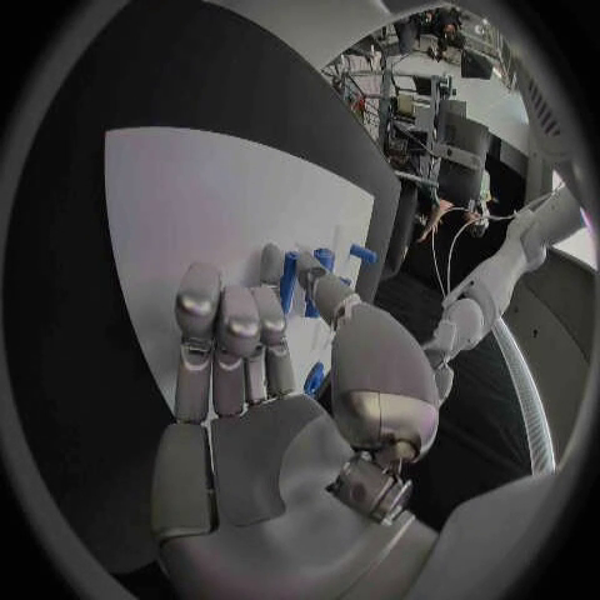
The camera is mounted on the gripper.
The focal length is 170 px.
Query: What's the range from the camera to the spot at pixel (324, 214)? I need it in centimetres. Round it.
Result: roughly 18 centimeters
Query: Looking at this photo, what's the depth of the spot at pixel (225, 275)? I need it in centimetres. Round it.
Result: roughly 11 centimeters
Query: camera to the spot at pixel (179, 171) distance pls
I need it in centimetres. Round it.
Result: roughly 7 centimeters
